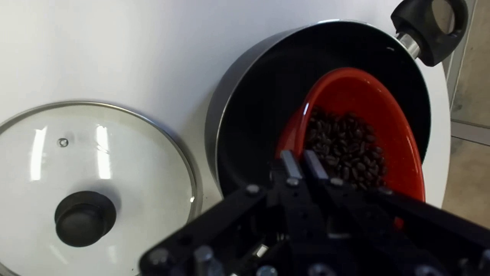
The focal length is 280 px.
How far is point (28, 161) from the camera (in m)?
0.304
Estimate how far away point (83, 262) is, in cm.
35.0
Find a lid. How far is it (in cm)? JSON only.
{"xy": [97, 183], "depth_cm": 33.0}
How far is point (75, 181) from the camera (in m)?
0.322
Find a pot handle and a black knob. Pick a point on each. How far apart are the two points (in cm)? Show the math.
Pot handle: pixel (412, 15), depth ≈ 27.5 cm
Black knob: pixel (85, 210), depth ≈ 28.5 cm
Offset across the image ≈ 37.8 cm
Depth offset = 28.5 - 27.5 = 1.0 cm
Distance = √(offset across the image² + depth offset²) = √(37.8² + 1.0²) = 37.8 cm
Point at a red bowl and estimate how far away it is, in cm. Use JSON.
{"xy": [347, 91], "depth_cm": 21.9}
